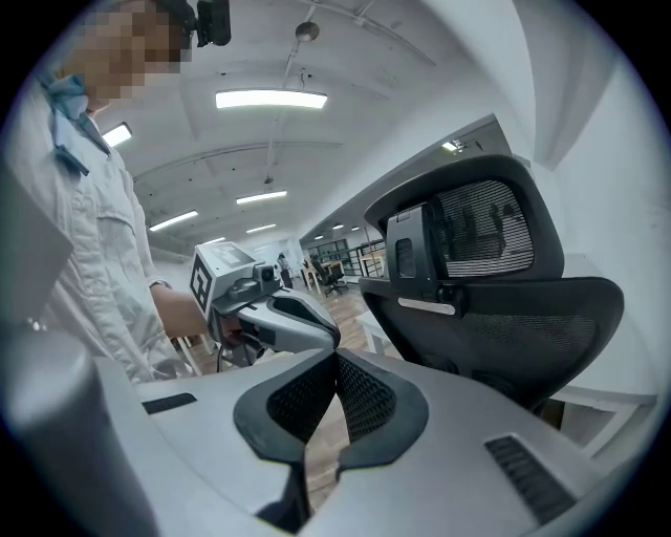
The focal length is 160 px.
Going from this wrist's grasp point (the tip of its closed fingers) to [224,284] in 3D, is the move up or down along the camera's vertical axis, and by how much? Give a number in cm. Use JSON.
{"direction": "up", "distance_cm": 3.5}

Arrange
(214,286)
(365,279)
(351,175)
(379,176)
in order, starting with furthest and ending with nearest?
(351,175), (379,176), (365,279), (214,286)

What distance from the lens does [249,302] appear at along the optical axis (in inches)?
6.13

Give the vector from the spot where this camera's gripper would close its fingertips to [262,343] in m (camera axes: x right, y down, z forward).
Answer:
(-0.069, 0.023, 0.037)

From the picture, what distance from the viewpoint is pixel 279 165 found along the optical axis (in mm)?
3283

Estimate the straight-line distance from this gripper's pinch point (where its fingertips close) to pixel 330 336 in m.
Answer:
0.03

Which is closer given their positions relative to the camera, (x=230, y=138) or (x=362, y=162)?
(x=230, y=138)

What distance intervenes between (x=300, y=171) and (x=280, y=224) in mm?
2377

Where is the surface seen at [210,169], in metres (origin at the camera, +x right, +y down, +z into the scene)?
(-2.692, -2.105, 2.493)

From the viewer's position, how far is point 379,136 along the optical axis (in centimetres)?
233.9

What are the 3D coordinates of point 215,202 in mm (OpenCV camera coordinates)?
(-3505, -1890, 3711)

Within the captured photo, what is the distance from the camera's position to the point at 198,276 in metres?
0.15

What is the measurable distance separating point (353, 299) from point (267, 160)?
3583mm

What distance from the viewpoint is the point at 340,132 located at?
273.2cm

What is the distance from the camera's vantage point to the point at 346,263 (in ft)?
14.54

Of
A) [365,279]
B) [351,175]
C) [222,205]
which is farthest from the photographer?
[222,205]

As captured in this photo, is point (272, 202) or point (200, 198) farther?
point (272, 202)

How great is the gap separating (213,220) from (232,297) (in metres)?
6.29

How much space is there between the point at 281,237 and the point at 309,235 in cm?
100.9

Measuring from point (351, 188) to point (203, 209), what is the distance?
426.9 centimetres

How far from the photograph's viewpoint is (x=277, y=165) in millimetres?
3252

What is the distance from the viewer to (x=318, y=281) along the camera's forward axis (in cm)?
437.6

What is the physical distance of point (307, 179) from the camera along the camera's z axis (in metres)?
4.26

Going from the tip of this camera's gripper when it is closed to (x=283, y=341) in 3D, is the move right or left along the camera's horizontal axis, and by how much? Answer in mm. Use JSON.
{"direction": "left", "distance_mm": 43}

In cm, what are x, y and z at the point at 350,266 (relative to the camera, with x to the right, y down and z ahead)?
(37.4, -4.2, 433.8)

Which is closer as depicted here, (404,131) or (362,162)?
(404,131)

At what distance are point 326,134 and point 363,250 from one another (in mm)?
2813
